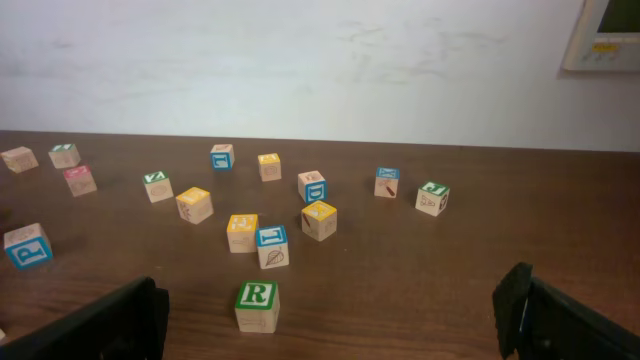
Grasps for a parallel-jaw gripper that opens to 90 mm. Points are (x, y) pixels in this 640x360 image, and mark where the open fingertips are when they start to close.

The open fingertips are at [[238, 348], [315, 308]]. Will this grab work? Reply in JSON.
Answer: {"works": false, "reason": "slips"}

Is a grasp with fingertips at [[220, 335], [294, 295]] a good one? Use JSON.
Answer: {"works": true}

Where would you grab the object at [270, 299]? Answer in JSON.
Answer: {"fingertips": [[230, 311], [290, 316]]}

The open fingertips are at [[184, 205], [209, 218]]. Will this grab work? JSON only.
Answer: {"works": true}

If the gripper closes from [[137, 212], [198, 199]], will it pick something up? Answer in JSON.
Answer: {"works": false, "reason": "slips"}

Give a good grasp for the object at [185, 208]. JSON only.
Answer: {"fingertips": [[165, 217], [227, 206]]}

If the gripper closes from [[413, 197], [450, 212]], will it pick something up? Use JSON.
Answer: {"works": true}

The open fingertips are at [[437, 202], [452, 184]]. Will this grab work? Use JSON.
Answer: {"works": false, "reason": "finger_hits_object"}

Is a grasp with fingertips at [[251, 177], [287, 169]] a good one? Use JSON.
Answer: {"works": true}

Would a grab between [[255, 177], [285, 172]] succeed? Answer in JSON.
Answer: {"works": true}

